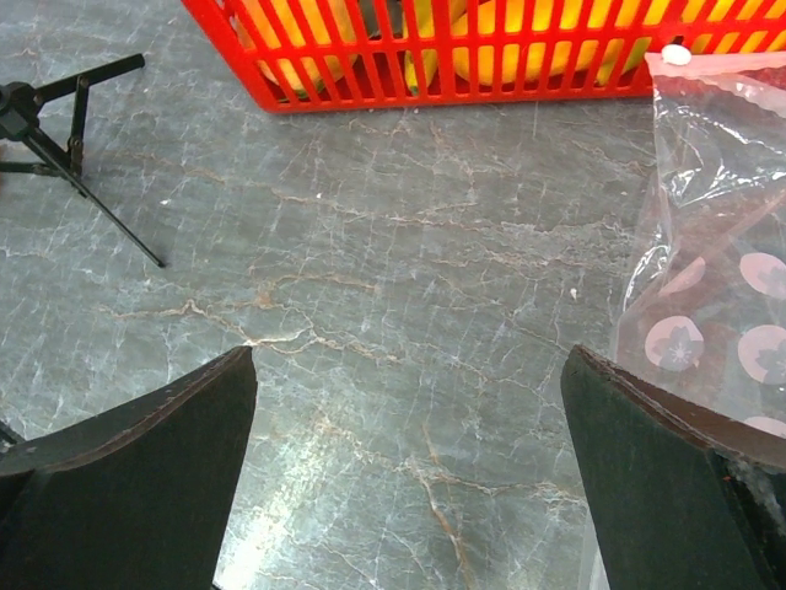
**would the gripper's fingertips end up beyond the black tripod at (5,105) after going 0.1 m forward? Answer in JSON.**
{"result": false}

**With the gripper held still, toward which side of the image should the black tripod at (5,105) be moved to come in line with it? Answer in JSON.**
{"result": "right"}

